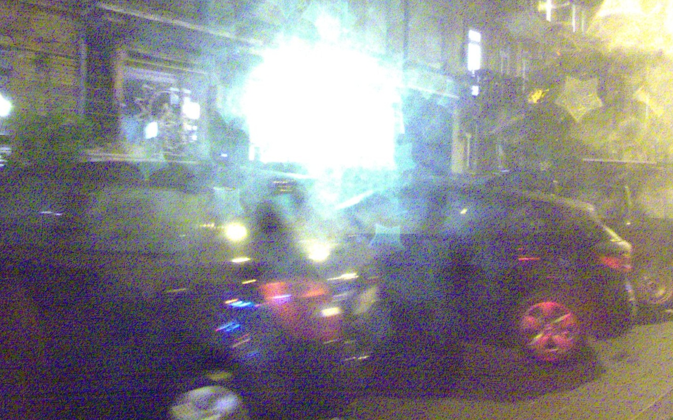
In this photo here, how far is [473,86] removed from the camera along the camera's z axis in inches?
788

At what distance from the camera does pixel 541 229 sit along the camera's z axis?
451 cm

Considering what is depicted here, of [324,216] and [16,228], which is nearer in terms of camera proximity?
[16,228]

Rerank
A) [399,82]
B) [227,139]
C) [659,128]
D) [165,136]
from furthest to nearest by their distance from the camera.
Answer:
[659,128], [399,82], [227,139], [165,136]

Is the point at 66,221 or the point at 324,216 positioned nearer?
the point at 66,221

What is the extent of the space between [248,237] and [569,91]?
1657cm

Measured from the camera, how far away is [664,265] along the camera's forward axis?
21.2 ft

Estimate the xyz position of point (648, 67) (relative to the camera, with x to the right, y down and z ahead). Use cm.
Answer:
(1860, -825, 3025)

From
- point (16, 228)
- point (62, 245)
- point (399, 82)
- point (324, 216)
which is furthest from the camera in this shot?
point (399, 82)

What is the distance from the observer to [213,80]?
471 inches

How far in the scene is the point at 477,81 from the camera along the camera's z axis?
61.1ft

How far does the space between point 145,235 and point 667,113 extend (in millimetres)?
41010

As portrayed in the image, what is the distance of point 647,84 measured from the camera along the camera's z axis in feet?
106

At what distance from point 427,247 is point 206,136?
29.3 feet

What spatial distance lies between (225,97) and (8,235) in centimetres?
992

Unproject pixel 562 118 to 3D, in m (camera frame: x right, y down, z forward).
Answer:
(8.04, -3.13, 17.94)

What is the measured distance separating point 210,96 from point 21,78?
3991 millimetres

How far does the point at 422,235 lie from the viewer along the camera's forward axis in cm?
456

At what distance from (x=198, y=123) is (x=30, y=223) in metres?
10.1

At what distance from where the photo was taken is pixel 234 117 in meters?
12.5

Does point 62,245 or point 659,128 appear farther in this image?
point 659,128

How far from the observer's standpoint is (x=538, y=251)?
14.3ft

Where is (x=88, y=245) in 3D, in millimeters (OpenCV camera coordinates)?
(-1306, 178, 2605)
